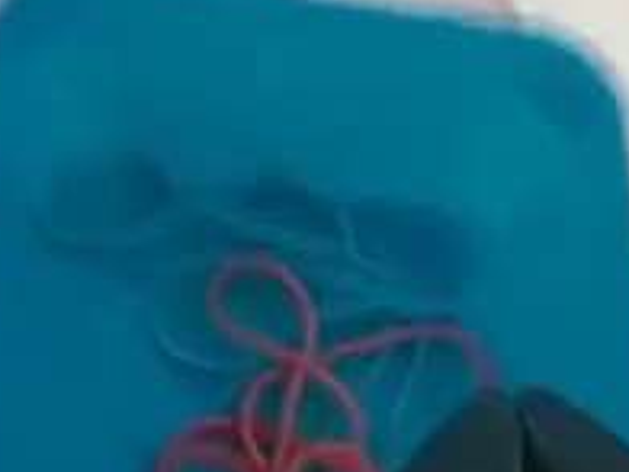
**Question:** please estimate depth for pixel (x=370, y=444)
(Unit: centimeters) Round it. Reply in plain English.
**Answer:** From the viewpoint of this photo, pixel (x=370, y=444) is 23 centimeters away.

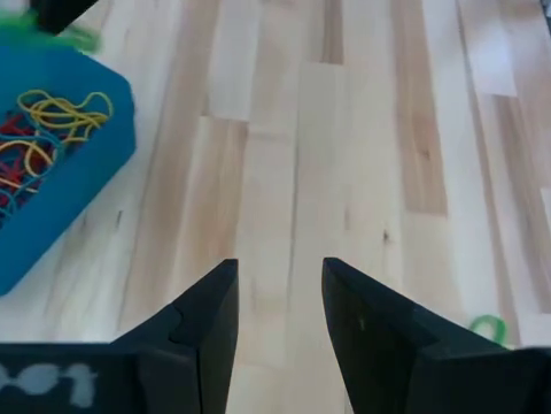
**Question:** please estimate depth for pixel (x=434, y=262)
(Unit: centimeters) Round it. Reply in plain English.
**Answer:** From the viewpoint of this photo, pixel (x=434, y=262) is 31 centimeters away.

